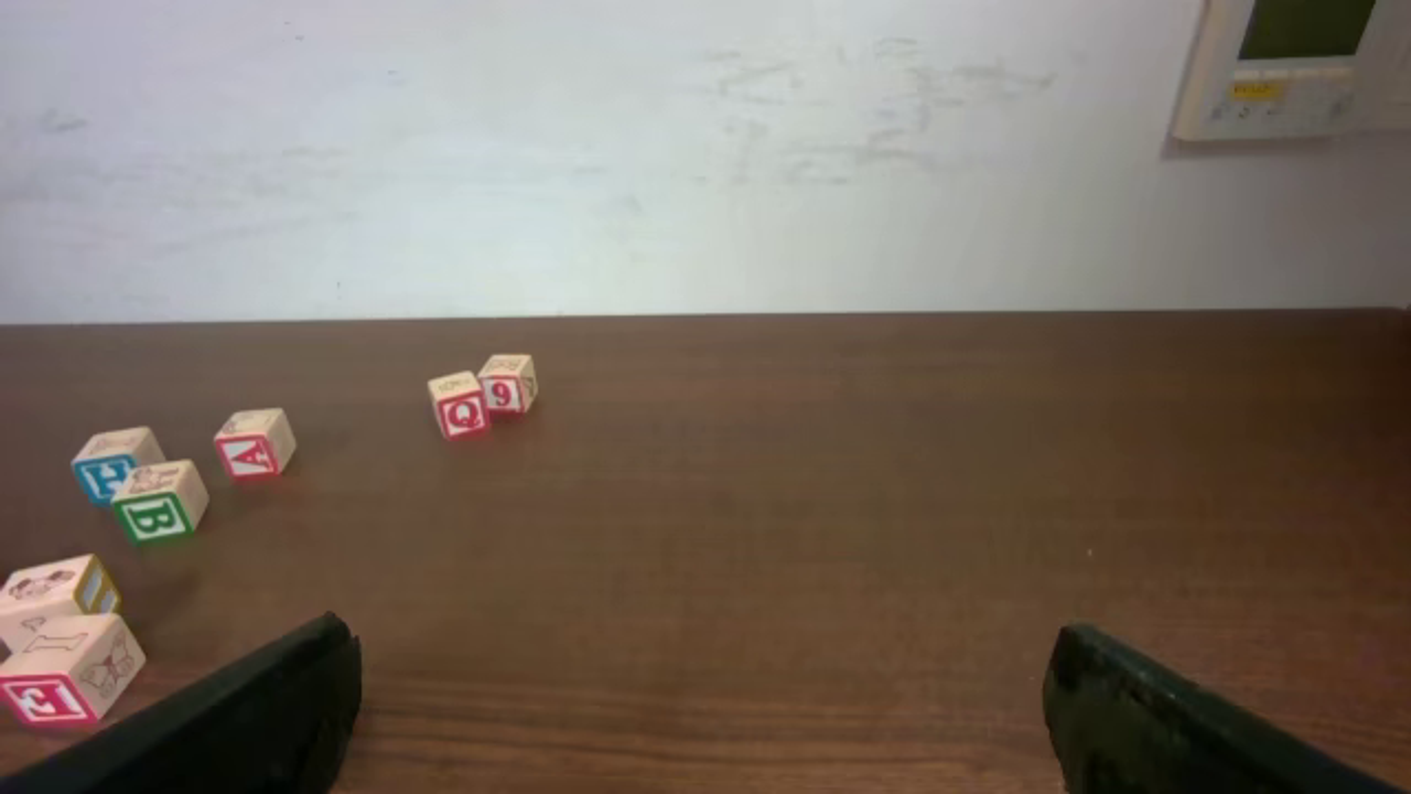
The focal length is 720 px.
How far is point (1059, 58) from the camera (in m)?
0.518
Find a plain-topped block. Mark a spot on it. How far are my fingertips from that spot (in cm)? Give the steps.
Where the fingertips would meet: at (697, 658), depth ≈ 9.5 cm
Plain-topped block: at (256, 444), depth ≈ 42.1 cm
Ahead = object depth − fingertip depth = 42.1 − 9.5 = 32.6 cm
Right of the fingertips ≈ -26.2 cm
Down from the fingertips ≈ -0.6 cm
Distance = √(ahead² + right² + down²) = √(32.6² + (-26.2)² + (-0.6)²) = 41.8 cm
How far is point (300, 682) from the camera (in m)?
0.081
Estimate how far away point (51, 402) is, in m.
0.524
